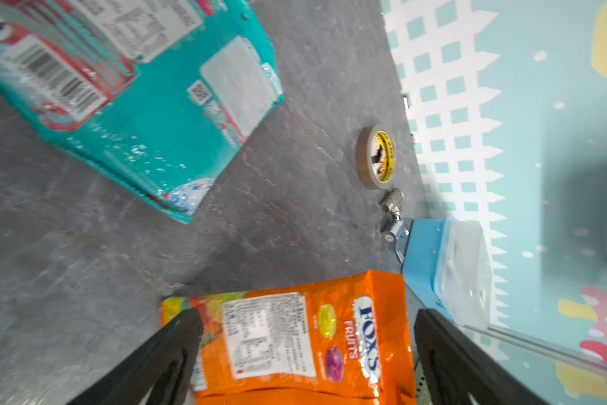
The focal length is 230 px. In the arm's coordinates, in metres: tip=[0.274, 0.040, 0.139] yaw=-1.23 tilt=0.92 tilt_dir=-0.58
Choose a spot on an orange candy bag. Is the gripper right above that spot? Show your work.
Orange candy bag: at (315, 343)
Going straight down, the gripper lands at: (190, 268)
Offset right in the image ≈ 0.038 m
Offset up in the image ≈ -0.034 m
Image right, in the arm's axes = (cos(yaw), sin(yaw)) = (cos(-1.23), sin(-1.23)) = (0.334, -0.942)
Image up, in the arm's axes = (-sin(yaw), cos(yaw)) = (0.942, 0.334)
Move = offset right * image right + offset up * image up = 0.038 * (0.334, -0.942) + (-0.034) * (0.942, 0.334) = (-0.019, -0.047) m
New position = tip + move = (0.274, 0.040) + (-0.019, -0.047) = (0.255, -0.007) m
Length of the move = sqrt((-0.019)^2 + (-0.047)^2) = 0.051 m
Lined up (within 0.02 m)? 0.051 >= 0.02, so no
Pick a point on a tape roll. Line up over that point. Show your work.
Tape roll: at (376, 152)
Going straight down, the gripper lands at: (190, 268)
Offset right in the image ≈ 0.284 m
Offset up in the image ≈ 0.127 m
Image right, in the arm's axes = (cos(yaw), sin(yaw)) = (cos(-1.23), sin(-1.23)) = (0.334, -0.942)
Image up, in the arm's axes = (-sin(yaw), cos(yaw)) = (0.942, 0.334)
Move = offset right * image right + offset up * image up = 0.284 * (0.334, -0.942) + 0.127 * (0.942, 0.334) = (0.214, -0.225) m
New position = tip + move = (0.274, 0.040) + (0.214, -0.225) = (0.488, -0.185) m
Length of the move = sqrt(0.214^2 + (-0.225)^2) = 0.311 m
Lined up already (within 0.02 m)? 0.311 >= 0.02, so no
